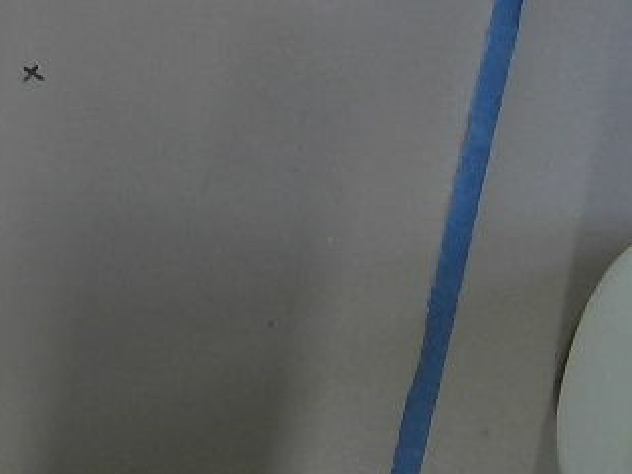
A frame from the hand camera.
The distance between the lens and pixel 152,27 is 0.342m.
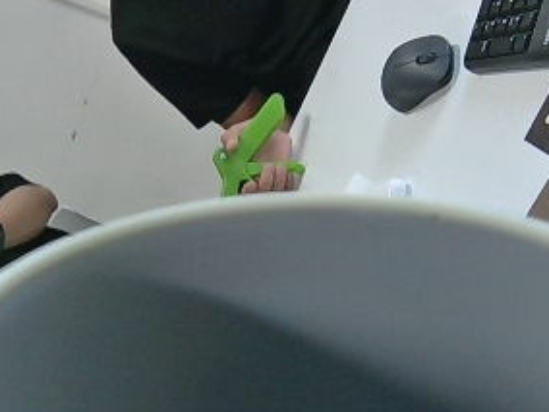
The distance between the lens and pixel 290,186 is 1.177m.
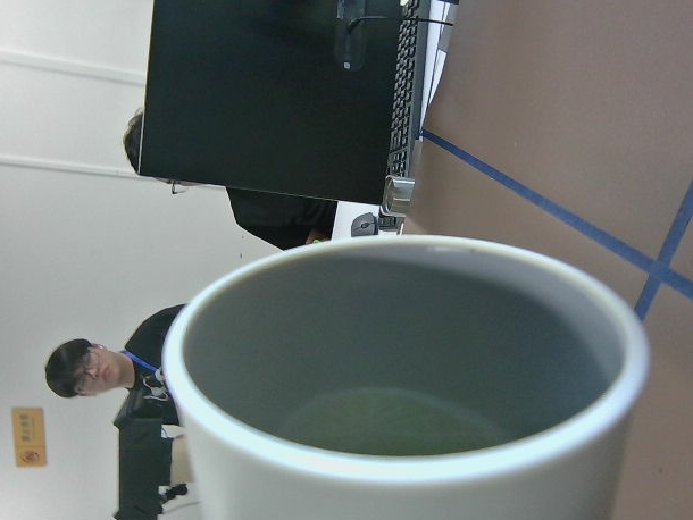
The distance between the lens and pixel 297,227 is 1.616m.
